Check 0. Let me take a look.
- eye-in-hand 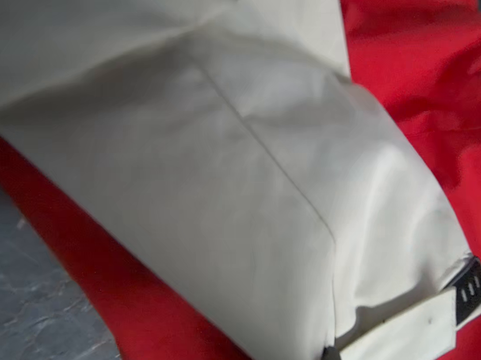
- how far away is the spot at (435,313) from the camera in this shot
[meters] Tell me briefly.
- Somewhere near 0.096 m.
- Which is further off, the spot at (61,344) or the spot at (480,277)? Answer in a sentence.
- The spot at (61,344) is the more distant one.
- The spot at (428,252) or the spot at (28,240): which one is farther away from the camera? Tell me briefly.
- Probably the spot at (28,240).
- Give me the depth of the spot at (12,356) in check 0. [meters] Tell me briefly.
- 0.152 m from the camera.
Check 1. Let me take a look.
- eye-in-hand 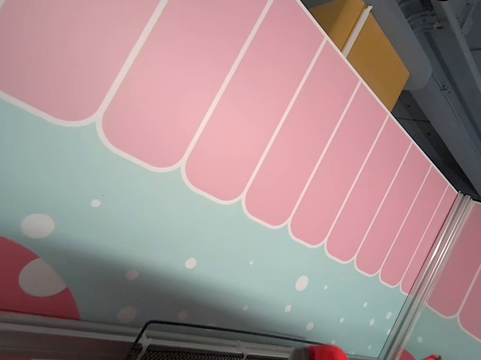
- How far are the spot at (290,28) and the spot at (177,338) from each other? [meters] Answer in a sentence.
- I get 0.464 m.
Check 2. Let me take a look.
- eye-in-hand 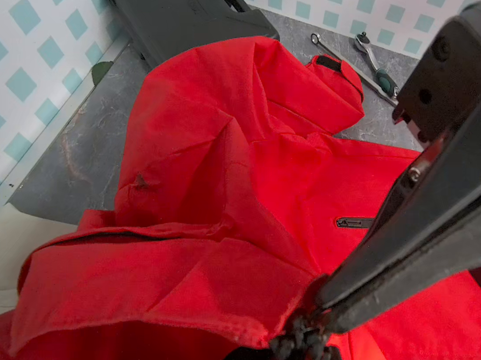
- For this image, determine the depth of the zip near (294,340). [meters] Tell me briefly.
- Roughly 0.086 m.
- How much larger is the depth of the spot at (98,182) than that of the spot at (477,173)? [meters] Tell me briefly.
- Estimated 0.365 m.
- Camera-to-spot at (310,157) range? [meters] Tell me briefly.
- Roughly 0.405 m from the viewpoint.
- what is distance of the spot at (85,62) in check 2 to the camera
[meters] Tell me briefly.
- 0.550 m or so.
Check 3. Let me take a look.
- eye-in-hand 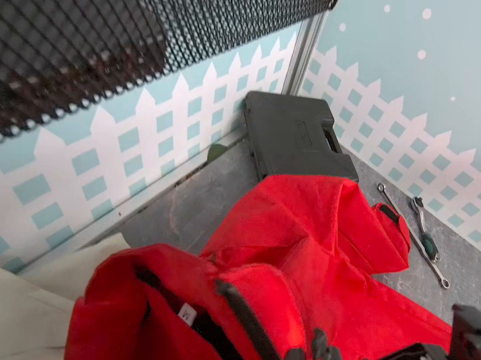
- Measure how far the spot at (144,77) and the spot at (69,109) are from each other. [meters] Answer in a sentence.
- I get 0.037 m.
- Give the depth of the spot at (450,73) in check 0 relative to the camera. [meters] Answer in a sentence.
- That's 0.168 m.
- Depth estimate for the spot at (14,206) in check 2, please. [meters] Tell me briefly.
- Looks like 0.428 m.
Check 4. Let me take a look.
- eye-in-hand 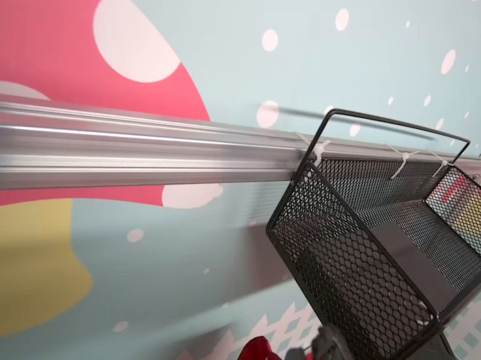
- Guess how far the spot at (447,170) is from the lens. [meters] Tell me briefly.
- Approximately 0.424 m.
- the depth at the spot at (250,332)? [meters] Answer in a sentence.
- That's 0.436 m.
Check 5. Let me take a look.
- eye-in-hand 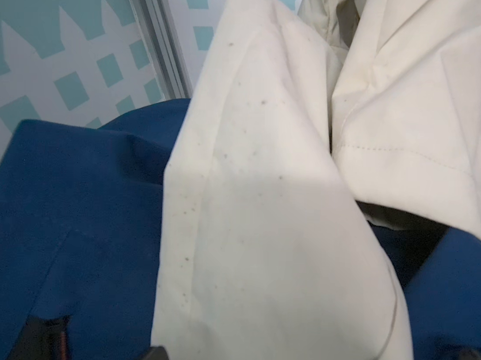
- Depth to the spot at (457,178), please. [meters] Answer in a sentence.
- It's about 0.105 m away.
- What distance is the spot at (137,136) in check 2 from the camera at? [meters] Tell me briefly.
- Close to 0.311 m.
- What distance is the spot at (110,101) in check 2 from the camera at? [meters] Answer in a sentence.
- The depth is 0.498 m.
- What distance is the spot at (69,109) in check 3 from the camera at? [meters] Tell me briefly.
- Depth: 0.153 m.
